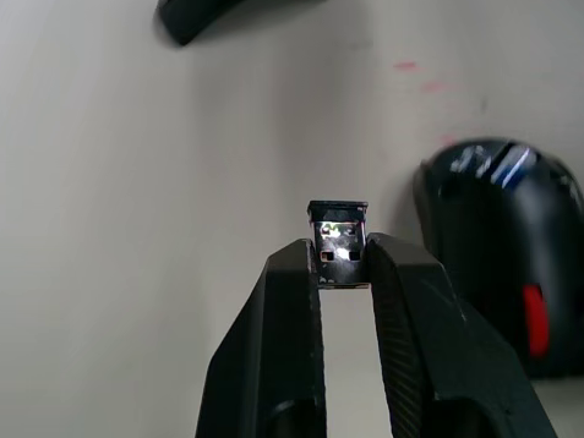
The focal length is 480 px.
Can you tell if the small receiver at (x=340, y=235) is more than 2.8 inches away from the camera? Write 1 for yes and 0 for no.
1
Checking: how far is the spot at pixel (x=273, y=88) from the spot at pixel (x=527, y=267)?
6.3 inches
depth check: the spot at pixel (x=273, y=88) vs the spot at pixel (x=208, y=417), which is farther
The spot at pixel (x=273, y=88)
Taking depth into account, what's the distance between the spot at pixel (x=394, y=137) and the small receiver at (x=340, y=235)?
5.6 inches
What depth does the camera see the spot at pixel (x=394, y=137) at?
9.1 inches
